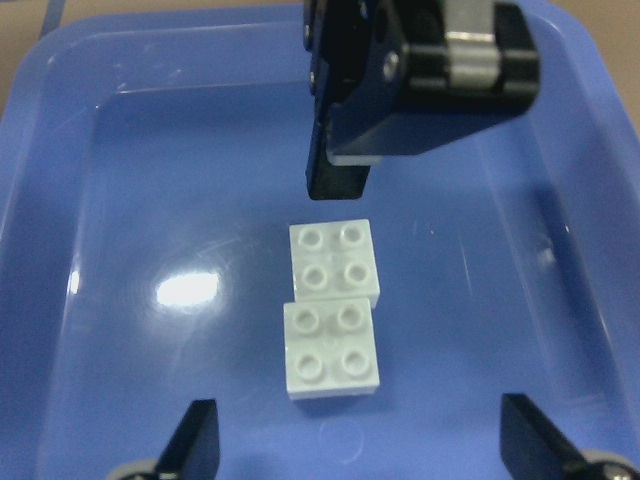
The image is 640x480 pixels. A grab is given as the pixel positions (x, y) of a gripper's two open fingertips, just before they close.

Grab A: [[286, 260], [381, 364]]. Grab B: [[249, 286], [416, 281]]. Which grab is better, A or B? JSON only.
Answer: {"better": "B", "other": "too_narrow"}

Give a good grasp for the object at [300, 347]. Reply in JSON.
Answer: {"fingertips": [[260, 312], [402, 307]]}

